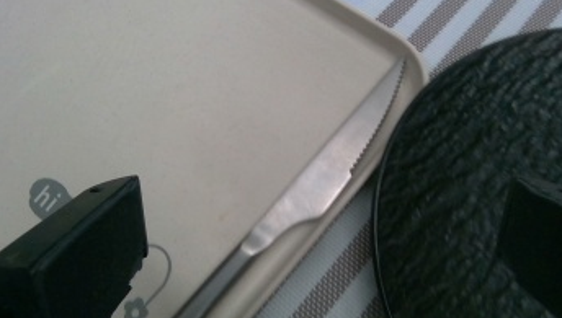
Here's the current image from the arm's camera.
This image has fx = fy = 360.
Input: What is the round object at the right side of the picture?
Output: It is a dark plate with a textured surface.
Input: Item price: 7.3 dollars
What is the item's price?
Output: 7.3 dollars
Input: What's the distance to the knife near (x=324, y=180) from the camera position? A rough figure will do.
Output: ~17 centimetres
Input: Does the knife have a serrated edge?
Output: Yes, part of its blade has a serrated edge.
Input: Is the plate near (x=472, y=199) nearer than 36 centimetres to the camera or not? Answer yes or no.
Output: yes
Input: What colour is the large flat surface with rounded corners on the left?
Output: Beige
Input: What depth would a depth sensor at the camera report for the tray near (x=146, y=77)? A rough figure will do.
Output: ~20 centimetres
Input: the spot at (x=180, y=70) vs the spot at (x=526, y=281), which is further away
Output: the spot at (x=180, y=70)
